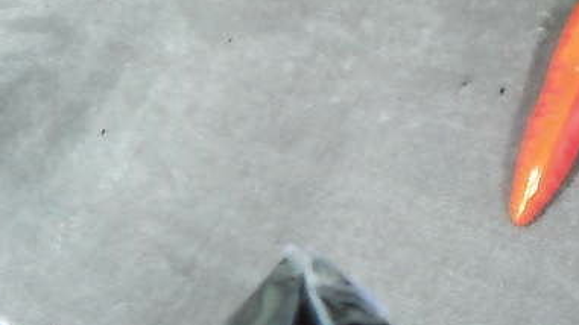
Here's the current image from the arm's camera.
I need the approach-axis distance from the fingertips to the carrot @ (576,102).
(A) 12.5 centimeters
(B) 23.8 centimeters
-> (B)
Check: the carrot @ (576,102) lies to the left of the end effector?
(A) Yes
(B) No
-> (B)
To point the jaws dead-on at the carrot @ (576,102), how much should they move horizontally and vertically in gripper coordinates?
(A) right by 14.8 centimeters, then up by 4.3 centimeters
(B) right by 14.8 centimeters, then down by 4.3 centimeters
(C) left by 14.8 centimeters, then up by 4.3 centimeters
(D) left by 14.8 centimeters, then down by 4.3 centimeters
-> (B)
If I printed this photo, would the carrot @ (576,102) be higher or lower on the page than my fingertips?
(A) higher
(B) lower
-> (A)
